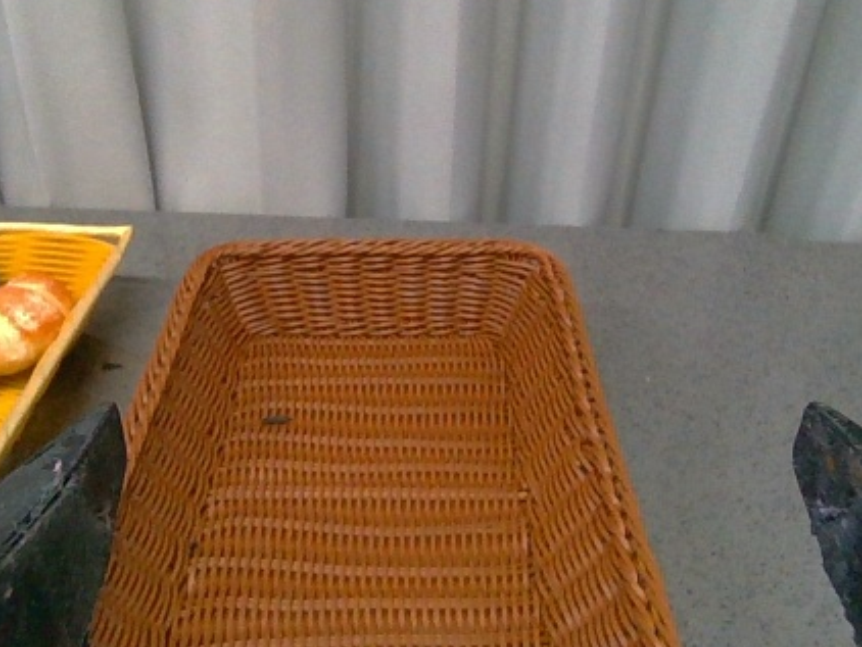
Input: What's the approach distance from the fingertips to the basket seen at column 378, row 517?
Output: 215 mm.
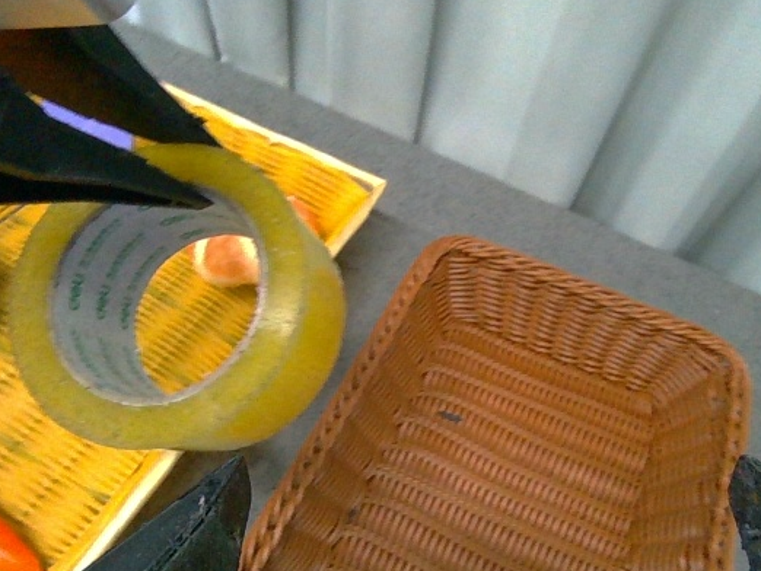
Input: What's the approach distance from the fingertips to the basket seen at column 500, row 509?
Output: 192 mm.
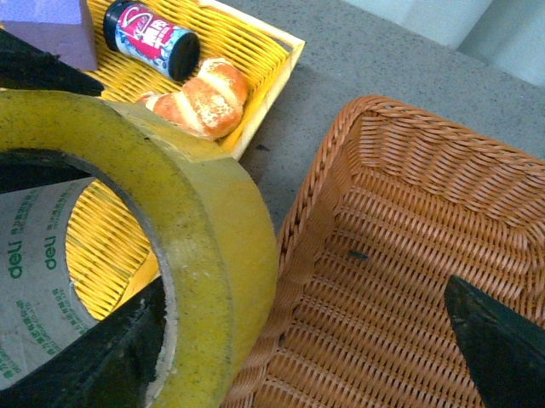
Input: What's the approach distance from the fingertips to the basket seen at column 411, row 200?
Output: 191 mm.
